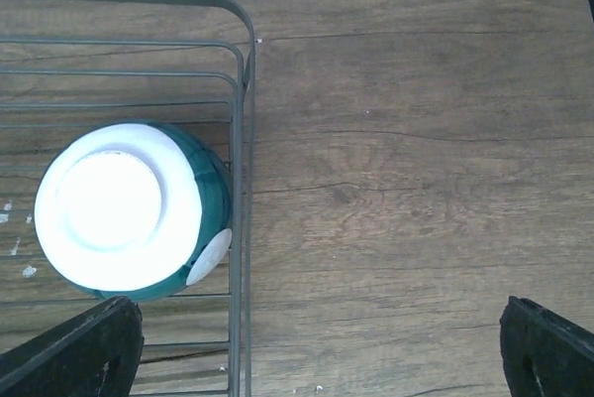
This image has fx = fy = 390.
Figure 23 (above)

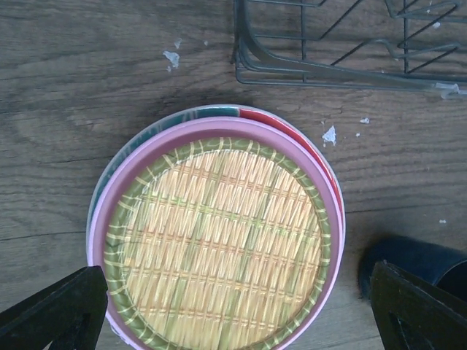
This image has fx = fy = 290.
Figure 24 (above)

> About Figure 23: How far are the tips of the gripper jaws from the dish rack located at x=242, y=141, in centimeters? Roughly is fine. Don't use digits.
twenty-two centimetres
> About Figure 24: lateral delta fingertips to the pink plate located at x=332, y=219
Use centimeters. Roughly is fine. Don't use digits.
right eight centimetres
